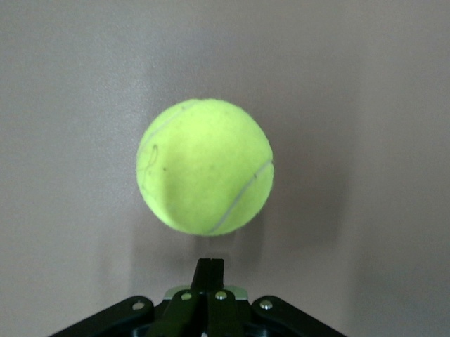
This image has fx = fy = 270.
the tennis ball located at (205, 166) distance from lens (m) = 0.107
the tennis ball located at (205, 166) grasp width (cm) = 5.9
